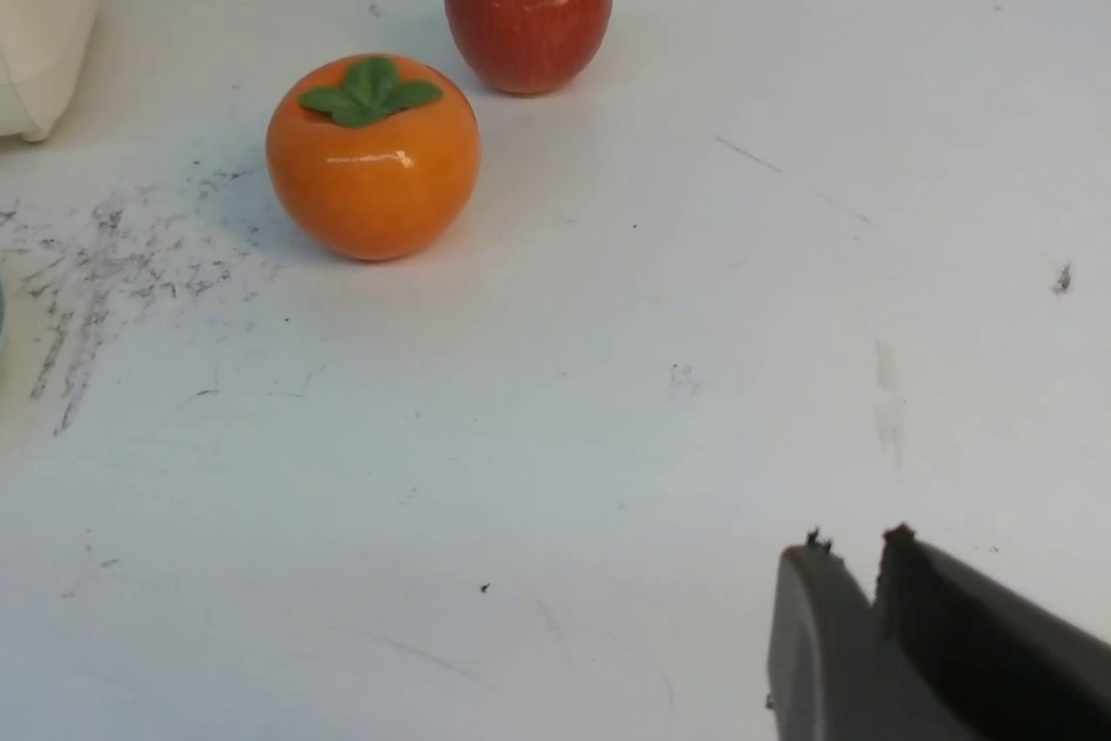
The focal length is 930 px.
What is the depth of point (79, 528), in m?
0.280
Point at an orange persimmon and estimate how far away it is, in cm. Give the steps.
Location: (371, 140)
Edges: (300, 226), (447, 79)
Apparent span = √((447 - 300)² + (226 - 79)²) = 208 px
Real span ≈ 7.9 cm
Depth = focal length × real span / apparent span = 930 × 7.9 / 208 = 35.3 cm
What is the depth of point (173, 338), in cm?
34.2
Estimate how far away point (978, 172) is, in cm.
40.2
